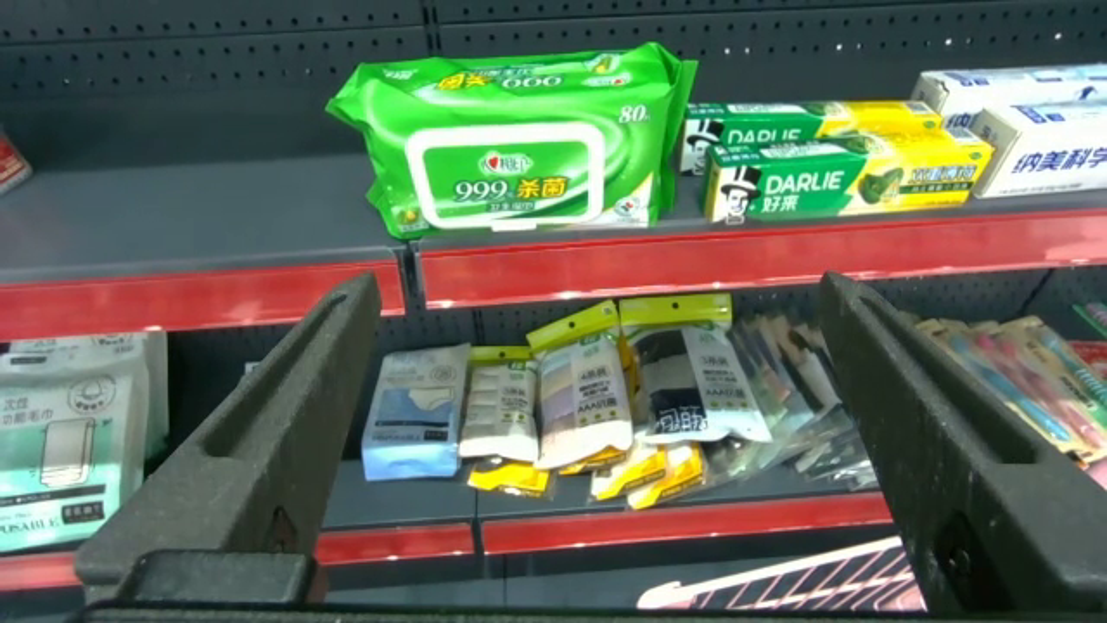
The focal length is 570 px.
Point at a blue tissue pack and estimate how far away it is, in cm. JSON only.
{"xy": [409, 438], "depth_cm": 71.8}
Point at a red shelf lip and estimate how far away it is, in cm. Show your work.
Position in the image: (179, 301)
Opposite edges: (199, 271), (202, 327)
Size in the image = sqrt((202 - 199)^2 + (327 - 271)^2) = 56 px
Real size: about 3.9 cm
Depth = focal length * real size / size in the image = 570 * 3.9 / 56 = 39.7 cm
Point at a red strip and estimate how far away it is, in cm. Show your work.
Position in the image: (710, 260)
Opposite edges: (763, 231), (766, 284)
Size in the image = sqrt((766 - 763)^2 + (284 - 231)^2) = 53 px
Real size: about 3.8 cm
Depth = focal length * real size / size in the image = 570 * 3.8 / 53 = 40.9 cm
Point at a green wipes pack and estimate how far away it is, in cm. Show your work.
Position in the image: (521, 141)
Opposite edges: (369, 149), (677, 133)
Size in the image = sqrt((677 - 369)^2 + (149 - 133)^2) = 308 px
Real size: about 18.1 cm
Depth = focal length * real size / size in the image = 570 * 18.1 / 308 = 33.5 cm
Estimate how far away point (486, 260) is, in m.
0.385
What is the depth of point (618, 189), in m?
0.357
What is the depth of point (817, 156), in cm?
38.3
